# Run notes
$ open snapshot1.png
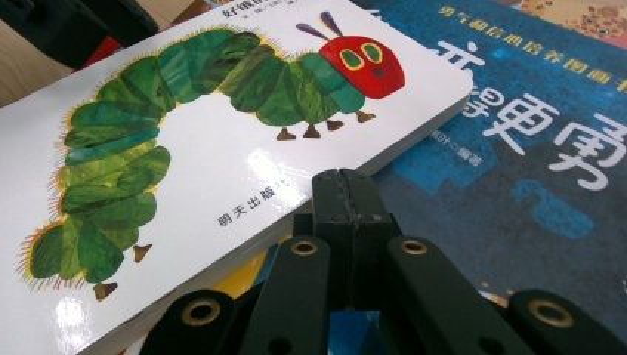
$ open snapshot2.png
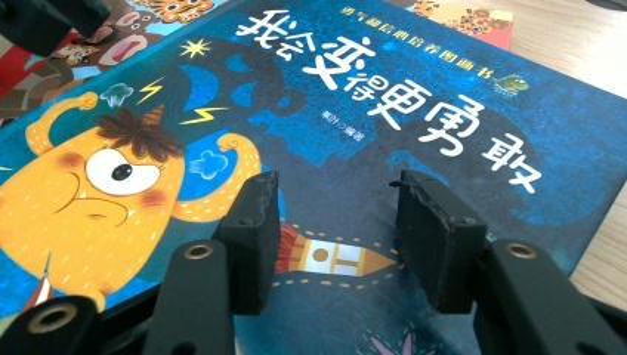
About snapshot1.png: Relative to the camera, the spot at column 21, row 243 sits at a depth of 93 mm.
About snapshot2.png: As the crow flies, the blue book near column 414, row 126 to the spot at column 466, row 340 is 81 mm.
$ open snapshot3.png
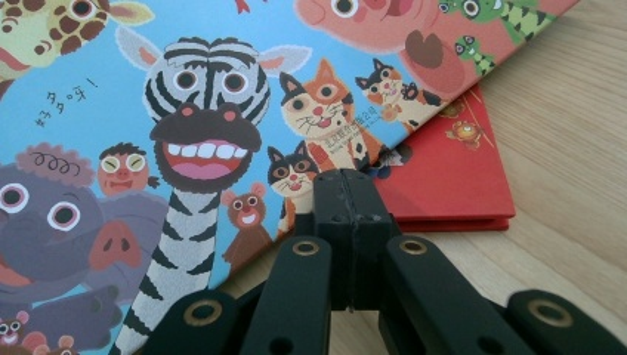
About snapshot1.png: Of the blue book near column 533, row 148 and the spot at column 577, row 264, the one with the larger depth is the blue book near column 533, row 148.
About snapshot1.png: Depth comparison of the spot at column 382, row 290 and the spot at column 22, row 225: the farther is the spot at column 22, row 225.
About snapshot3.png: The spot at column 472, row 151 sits 103 mm from the camera.
